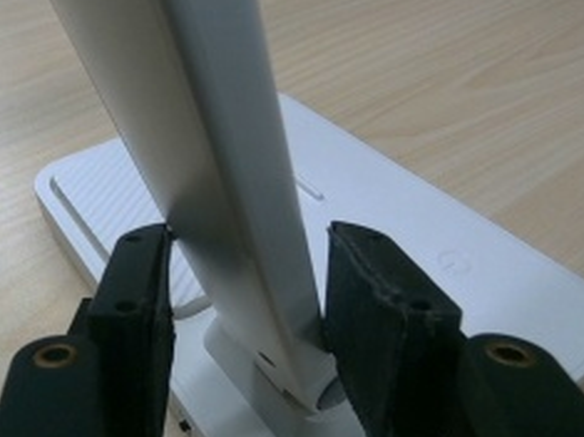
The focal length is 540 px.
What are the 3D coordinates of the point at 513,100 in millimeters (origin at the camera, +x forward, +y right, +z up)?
(280, 105, 57)

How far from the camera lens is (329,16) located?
353 millimetres

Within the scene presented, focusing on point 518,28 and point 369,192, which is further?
point 518,28

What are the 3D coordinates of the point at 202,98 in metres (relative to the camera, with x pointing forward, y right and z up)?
(0.057, -0.010, 0.013)

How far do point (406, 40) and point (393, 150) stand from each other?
109 mm

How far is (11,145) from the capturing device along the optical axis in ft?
0.79

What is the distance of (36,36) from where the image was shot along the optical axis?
12.95 inches

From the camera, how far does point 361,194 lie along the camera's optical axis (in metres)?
0.20

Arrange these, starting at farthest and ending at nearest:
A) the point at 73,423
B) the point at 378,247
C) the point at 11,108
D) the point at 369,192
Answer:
the point at 11,108 > the point at 369,192 > the point at 378,247 > the point at 73,423

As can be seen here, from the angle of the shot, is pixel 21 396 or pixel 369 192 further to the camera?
pixel 369 192

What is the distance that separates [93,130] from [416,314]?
21.9cm

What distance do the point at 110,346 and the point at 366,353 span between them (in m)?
0.04

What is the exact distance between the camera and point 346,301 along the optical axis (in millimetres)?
92

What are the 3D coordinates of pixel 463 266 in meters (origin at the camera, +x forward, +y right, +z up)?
(0.179, 0.053, -0.015)

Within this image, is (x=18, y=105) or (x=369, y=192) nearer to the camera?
(x=369, y=192)

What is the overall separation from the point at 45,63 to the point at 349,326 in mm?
285

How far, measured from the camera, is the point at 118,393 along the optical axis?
0.07 m

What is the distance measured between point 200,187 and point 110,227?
11.2cm

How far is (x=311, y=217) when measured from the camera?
0.19m

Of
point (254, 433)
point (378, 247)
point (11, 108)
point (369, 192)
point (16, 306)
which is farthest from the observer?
point (11, 108)

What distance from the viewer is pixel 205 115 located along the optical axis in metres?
0.06

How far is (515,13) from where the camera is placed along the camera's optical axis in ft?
1.17

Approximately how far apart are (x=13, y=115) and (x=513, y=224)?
0.772 ft
